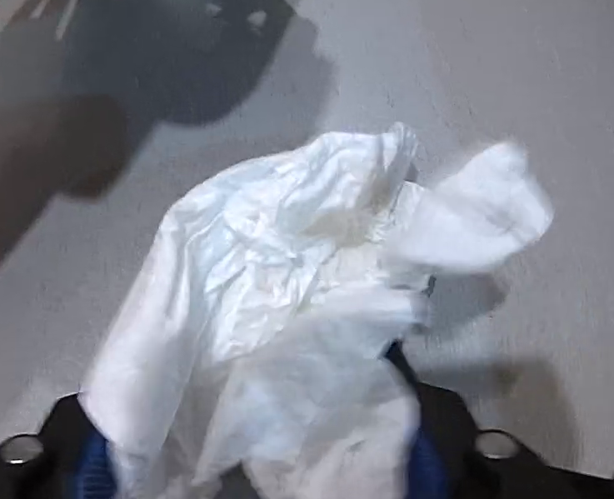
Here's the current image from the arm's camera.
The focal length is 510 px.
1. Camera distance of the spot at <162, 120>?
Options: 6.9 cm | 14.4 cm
14.4 cm
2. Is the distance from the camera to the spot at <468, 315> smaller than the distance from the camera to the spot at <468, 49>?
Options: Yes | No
Yes
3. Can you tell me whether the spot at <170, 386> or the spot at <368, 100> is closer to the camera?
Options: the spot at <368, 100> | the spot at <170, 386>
the spot at <170, 386>
